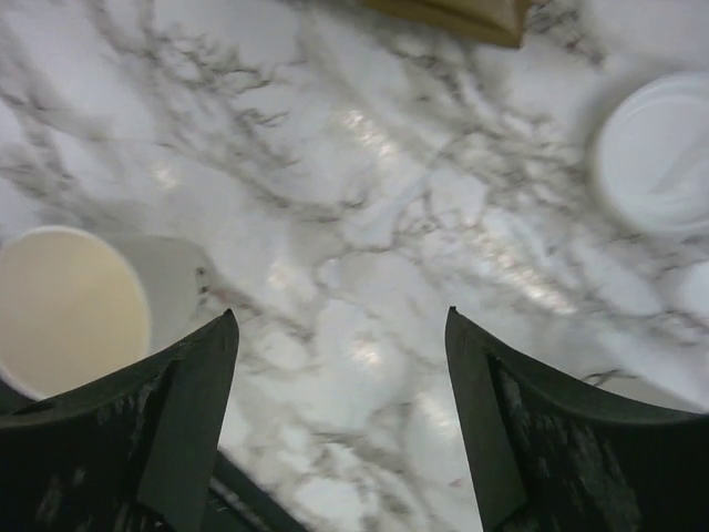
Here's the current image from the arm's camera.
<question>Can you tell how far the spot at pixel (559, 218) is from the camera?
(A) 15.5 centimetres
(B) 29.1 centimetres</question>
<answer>(B) 29.1 centimetres</answer>
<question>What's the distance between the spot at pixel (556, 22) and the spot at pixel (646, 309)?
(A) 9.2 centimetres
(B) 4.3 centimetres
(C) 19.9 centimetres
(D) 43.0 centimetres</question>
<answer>(C) 19.9 centimetres</answer>
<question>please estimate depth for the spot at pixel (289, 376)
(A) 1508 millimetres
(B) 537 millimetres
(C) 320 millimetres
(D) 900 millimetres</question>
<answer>(C) 320 millimetres</answer>
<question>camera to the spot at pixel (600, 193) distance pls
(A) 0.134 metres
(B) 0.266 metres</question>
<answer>(B) 0.266 metres</answer>
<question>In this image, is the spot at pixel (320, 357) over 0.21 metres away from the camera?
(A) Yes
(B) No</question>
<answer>(A) Yes</answer>
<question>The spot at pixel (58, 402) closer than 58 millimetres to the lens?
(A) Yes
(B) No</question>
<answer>(B) No</answer>
